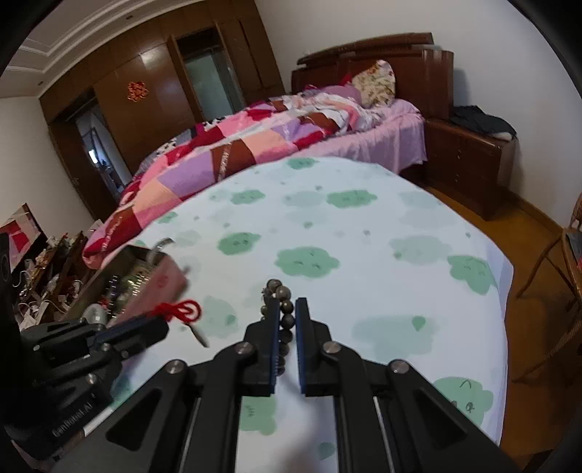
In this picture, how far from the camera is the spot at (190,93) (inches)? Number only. 88.1
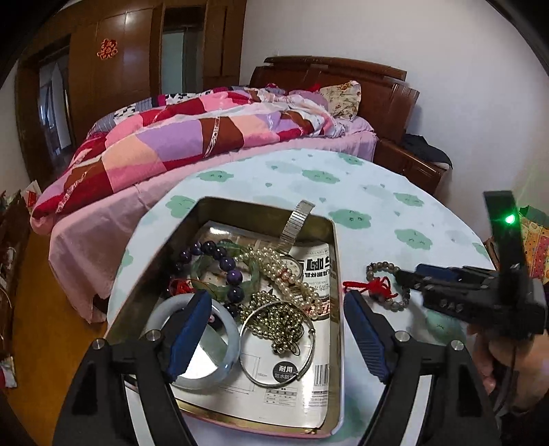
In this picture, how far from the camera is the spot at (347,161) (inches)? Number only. 17.2
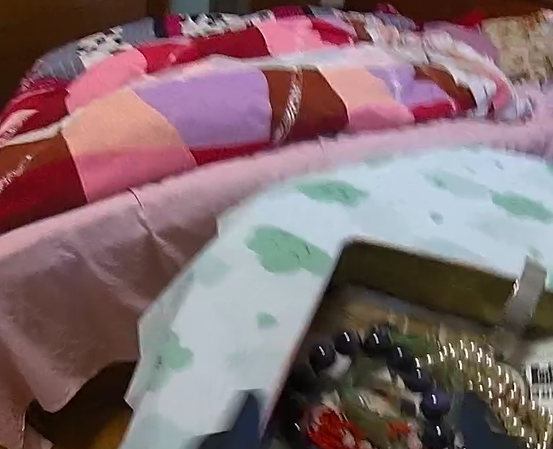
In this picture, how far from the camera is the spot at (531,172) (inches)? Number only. 16.1
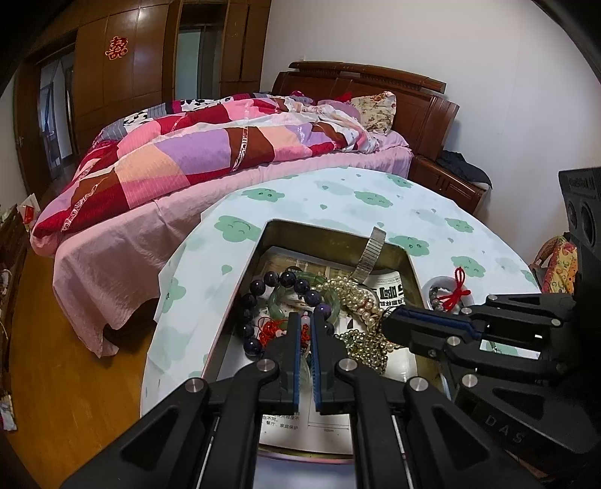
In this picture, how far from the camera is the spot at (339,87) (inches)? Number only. 64.2
